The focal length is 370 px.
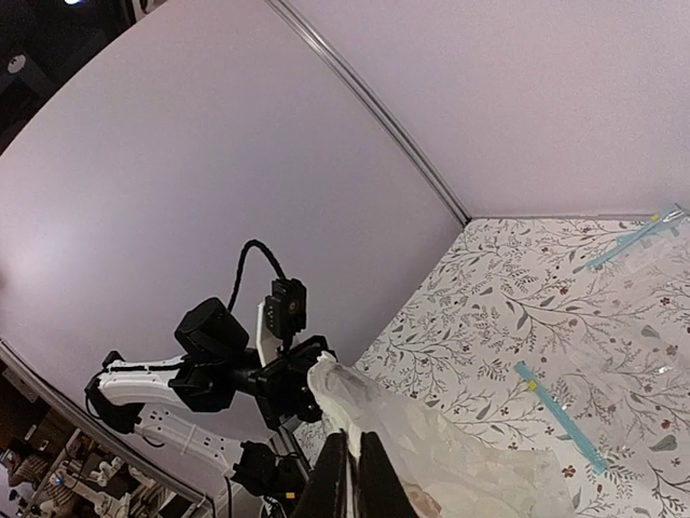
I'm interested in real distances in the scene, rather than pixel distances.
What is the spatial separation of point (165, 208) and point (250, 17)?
0.50m

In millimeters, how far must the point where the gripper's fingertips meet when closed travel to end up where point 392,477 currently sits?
26

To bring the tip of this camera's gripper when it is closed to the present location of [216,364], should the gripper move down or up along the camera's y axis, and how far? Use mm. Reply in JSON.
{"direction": "down", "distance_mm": 72}

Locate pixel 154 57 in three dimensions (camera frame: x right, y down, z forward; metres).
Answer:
(-0.431, -0.448, 0.667)

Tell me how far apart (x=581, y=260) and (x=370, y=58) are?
61.7 centimetres

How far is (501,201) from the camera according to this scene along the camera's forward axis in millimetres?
824

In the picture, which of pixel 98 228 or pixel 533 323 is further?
pixel 98 228

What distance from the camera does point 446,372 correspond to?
61.6cm

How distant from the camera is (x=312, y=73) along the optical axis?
0.81m

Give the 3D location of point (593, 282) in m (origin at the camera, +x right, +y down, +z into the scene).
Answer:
(0.403, 0.041, 0.507)

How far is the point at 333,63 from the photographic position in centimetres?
81.6

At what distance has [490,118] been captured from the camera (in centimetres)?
65.5

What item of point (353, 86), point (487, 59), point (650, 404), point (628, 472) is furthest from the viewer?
point (353, 86)

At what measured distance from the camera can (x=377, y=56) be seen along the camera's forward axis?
736mm

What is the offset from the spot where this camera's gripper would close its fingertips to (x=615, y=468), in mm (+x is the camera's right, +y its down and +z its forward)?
(302, 187, 197)

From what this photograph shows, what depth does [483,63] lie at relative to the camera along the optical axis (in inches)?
22.07

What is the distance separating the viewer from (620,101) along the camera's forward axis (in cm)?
41.3

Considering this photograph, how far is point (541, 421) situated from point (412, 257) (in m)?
0.58

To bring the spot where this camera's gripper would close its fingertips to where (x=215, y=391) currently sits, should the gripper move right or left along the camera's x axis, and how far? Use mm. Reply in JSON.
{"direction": "left", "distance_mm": 161}

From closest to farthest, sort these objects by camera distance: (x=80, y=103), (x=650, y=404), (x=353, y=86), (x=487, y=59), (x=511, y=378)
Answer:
(x=650, y=404) < (x=511, y=378) < (x=487, y=59) < (x=80, y=103) < (x=353, y=86)

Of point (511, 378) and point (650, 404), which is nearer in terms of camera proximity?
point (650, 404)

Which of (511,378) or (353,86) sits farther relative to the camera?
(353,86)

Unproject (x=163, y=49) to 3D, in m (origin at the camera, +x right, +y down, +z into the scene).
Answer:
(-0.416, -0.471, 0.672)

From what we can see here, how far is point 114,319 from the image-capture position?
679 mm

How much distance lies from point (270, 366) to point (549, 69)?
0.58 meters

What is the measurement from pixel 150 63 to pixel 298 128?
384 millimetres

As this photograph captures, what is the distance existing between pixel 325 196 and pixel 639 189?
66.3 centimetres
